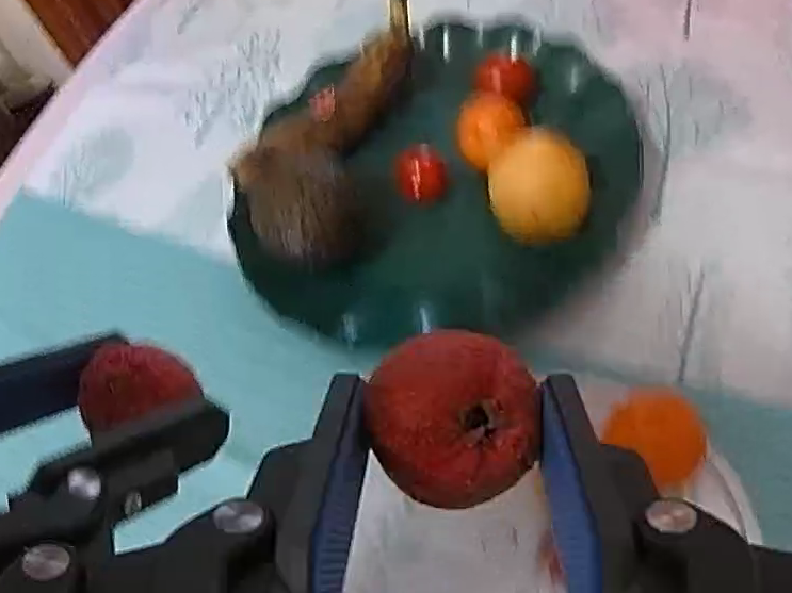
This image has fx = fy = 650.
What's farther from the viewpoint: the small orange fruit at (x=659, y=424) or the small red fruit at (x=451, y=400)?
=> The small orange fruit
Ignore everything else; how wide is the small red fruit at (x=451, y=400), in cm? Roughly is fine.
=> 3cm
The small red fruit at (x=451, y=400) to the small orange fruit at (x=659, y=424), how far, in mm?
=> 173mm
